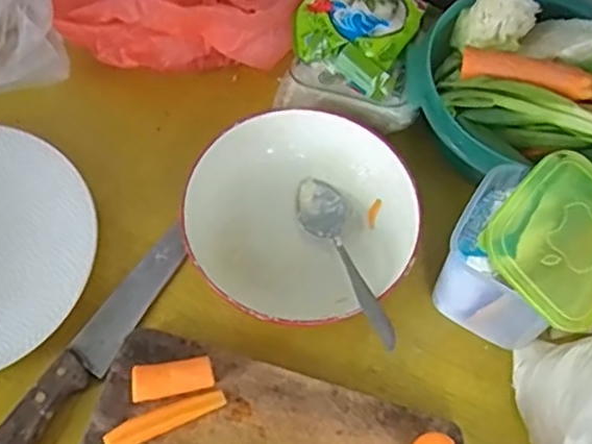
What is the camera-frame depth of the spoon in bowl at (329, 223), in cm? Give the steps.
Edge pixels: (297, 188), (395, 335)
True size across the line of sight ~ 13.1 cm
Size in pixels = sqrt((395 - 297)**2 + (335 - 188)**2) = 177 px
Focal length ~ 700 px
Depth = focal length * true size / size in pixels = 700 * 13.1 / 177 = 51.8 cm
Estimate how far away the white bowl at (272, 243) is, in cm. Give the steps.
Edge pixels: (180, 216), (421, 216)
True size across the line of sight ~ 18.6 cm
Size in pixels = 421 - 180 = 241 px
Depth = focal length * true size / size in pixels = 700 * 18.6 / 241 = 54.0 cm
